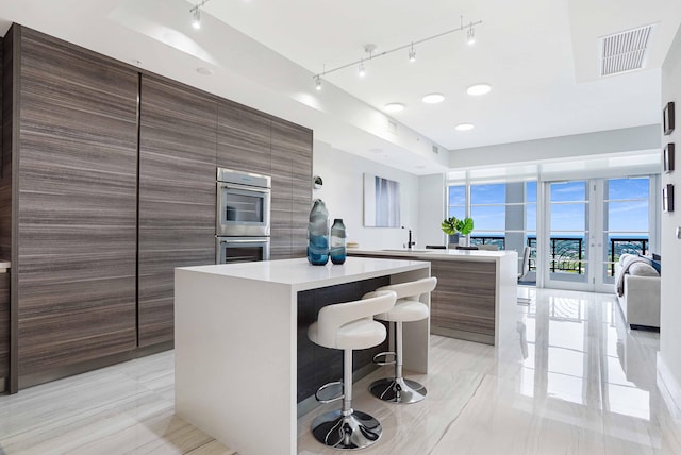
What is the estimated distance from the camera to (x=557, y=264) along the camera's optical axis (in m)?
7.38

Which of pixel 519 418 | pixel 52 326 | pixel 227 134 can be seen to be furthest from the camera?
pixel 227 134

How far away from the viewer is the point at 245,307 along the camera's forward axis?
1.72 m

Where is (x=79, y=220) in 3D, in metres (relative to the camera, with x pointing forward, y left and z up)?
(2.63, 1.90, 0.05)

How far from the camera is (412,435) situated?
6.38ft

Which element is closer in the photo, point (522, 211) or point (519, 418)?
point (519, 418)

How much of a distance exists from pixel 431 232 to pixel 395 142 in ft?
11.1

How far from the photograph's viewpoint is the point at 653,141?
5723mm

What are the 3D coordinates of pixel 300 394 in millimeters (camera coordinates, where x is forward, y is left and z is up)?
(2191, 241, -1014)

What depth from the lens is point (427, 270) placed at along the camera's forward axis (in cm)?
273

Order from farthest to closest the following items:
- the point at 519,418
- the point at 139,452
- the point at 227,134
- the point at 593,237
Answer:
the point at 593,237 → the point at 227,134 → the point at 519,418 → the point at 139,452

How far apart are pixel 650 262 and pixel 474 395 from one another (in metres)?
4.00

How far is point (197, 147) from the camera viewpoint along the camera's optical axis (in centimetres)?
341

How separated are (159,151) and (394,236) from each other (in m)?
5.24

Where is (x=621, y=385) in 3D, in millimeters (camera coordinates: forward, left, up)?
(2621, -2037, -1144)

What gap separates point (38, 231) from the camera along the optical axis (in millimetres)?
2443

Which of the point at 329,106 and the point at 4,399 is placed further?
the point at 329,106

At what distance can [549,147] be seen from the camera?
6.59 m

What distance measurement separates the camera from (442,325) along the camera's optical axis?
3.86 m

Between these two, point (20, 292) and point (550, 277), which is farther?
point (550, 277)

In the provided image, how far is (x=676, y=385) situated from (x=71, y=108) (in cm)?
456

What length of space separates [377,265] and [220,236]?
1893 millimetres

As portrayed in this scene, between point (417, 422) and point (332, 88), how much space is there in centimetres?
357
